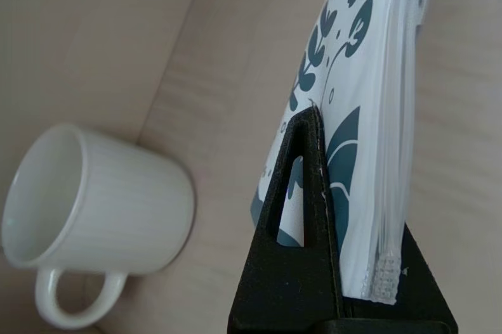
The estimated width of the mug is 11.6 cm.
